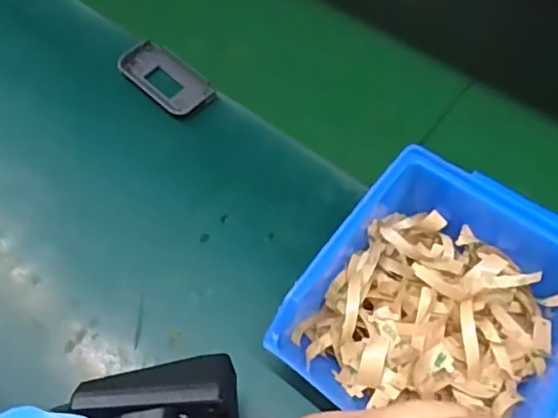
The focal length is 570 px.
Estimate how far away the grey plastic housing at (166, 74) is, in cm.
41.4
